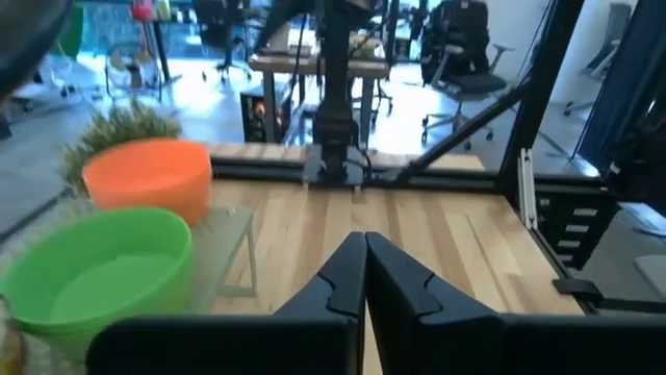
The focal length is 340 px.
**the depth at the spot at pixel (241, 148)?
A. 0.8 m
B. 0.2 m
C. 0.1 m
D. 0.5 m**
A

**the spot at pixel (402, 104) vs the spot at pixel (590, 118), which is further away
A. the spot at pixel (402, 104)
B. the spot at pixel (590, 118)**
A

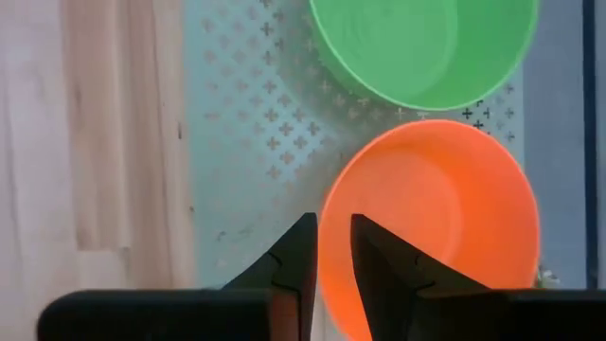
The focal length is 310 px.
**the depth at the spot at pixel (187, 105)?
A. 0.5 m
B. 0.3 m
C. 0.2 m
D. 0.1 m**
B

